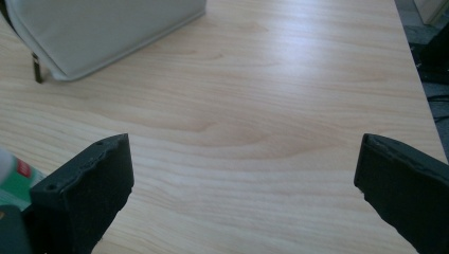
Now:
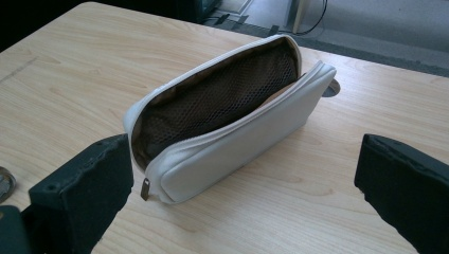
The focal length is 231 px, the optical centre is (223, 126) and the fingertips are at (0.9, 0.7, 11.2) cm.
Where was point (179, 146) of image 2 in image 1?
out of view
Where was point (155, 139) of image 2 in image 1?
out of view
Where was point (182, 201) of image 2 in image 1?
[77, 77]
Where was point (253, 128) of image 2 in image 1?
out of view
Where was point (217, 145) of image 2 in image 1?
out of view
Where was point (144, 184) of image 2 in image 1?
[35, 64]
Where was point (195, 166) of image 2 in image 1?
[59, 9]
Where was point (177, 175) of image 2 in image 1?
[33, 7]
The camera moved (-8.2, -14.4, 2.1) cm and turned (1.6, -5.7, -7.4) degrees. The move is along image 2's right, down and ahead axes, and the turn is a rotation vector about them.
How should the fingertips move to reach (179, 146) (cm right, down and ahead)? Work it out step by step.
Match in image 1: out of view, so can't triangulate
Depth ≈ 16.7 cm
Right of the camera = (x − centre x) × depth / focal length = (179 − 223) × 16.7 / 231 = -3.2 cm
Down from the camera = (y − centre y) × depth / focal length = (146 − 126) × 16.7 / 231 = 1.4 cm
From the fingertips = (right, down, depth) − fingertips = (-3.2, 1.4, 16.7) − (0.9, 0.7, 11.2) = (-4.1, 0.7, 5.5) cm
Between the fingers? no
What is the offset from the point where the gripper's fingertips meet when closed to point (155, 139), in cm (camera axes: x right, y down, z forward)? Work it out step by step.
Match in image 1: out of view, so can't triangulate
Depth ≈ 20.0 cm
Right of the camera = (x − centre x) × depth / focal length = (155 − 223) × 20.0 / 231 = -5.9 cm
Down from the camera = (y − centre y) × depth / focal length = (139 − 126) × 20.0 / 231 = 1.1 cm
From the fingertips = (right, down, depth) − fingertips = (-5.9, 1.1, 20.0) − (0.9, 0.7, 11.2) = (-6.8, 0.4, 8.8) cm
Between the fingers? no
